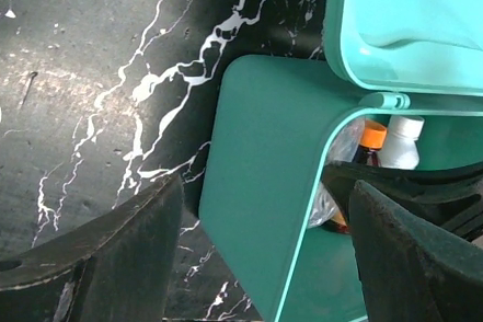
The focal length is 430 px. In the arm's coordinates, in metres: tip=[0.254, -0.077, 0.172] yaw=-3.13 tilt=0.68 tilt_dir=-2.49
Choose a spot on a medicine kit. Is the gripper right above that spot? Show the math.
Medicine kit: at (255, 173)
Going straight down, the gripper lands at: (131, 64)
Error right in the image: about 0.044 m
Error up in the image: about -0.057 m
Image right, in the arm's axes = (cos(yaw), sin(yaw)) = (cos(-3.13), sin(-3.13)) = (-1.000, -0.012)
Image up, in the arm's axes = (-sin(yaw), cos(yaw)) = (0.012, -1.000)
Move = error right * image right + error up * image up = 0.044 * (-1.000, -0.012) + (-0.057) * (0.012, -1.000) = (-0.045, 0.056) m
Target = tip + move = (0.254, -0.077) + (-0.045, 0.056) = (0.209, -0.021) m
Distance to move = sqrt((-0.045)^2 + 0.056^2) = 0.072 m
Lined up (within 0.02 m)? 0.072 >= 0.02, so no
